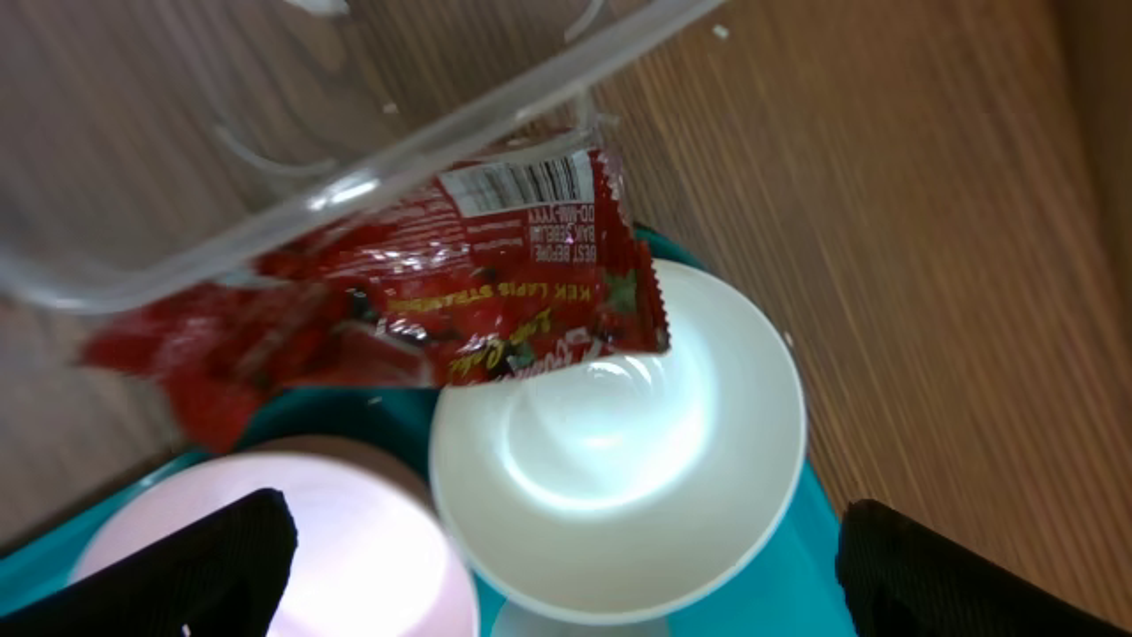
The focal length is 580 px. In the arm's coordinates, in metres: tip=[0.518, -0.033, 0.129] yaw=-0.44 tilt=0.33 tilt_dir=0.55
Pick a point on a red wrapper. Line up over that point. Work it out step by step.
Red wrapper: at (481, 283)
Where the gripper would land: (504, 346)
Gap right in the picture ≈ -0.010 m
Gap up in the picture ≈ 0.032 m
Picture right, in the arm's axes = (cos(yaw), sin(yaw)) = (cos(-0.44), sin(-0.44)) = (0.905, -0.426)
Picture up, in the arm's axes = (-sin(yaw), cos(yaw)) = (0.426, 0.905)
Move = gap right × picture right + gap up × picture up = -0.010 × (0.905, -0.426) + 0.032 × (0.426, 0.905) = (0.005, 0.033) m
New position = tip + move = (0.518, -0.033) + (0.005, 0.033) = (0.523, 0.000) m
Length of the move = √(0.005² + 0.033²) = 0.033 m
Lined up before the move (within 0.02 m)? 0.033 ≥ 0.02, so no
